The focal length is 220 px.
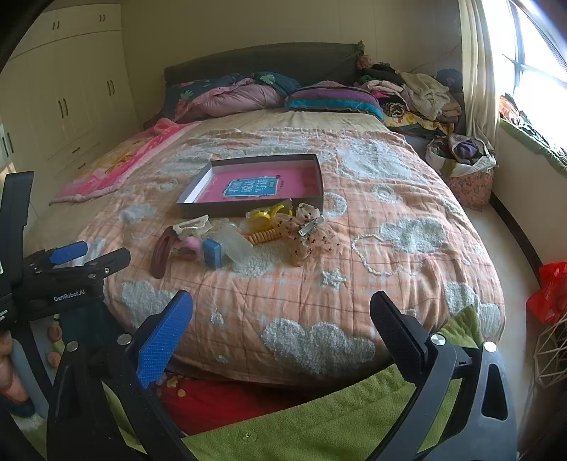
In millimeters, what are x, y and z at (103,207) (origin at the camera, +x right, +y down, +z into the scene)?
(-591, -81, 540)

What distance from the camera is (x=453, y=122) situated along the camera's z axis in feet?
3.941

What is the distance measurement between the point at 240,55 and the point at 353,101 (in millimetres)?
1436

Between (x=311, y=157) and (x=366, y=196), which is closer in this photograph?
(x=366, y=196)

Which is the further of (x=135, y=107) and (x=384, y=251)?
(x=135, y=107)

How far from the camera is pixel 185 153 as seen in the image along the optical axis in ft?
2.550

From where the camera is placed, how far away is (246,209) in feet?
1.350

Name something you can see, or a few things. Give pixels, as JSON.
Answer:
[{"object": "laundry basket", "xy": [467, 170]}]

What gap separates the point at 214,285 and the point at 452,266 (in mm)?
402

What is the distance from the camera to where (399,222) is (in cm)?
37.7

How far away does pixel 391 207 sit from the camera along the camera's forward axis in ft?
1.345

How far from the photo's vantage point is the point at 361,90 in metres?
1.154

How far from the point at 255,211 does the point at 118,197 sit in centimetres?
54.5

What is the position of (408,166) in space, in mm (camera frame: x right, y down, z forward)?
(383, -198, 557)

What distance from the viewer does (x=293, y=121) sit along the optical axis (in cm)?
101.8

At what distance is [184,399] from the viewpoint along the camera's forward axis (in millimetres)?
259

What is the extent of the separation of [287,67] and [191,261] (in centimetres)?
213.7

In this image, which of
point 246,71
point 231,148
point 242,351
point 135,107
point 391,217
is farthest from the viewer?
point 135,107
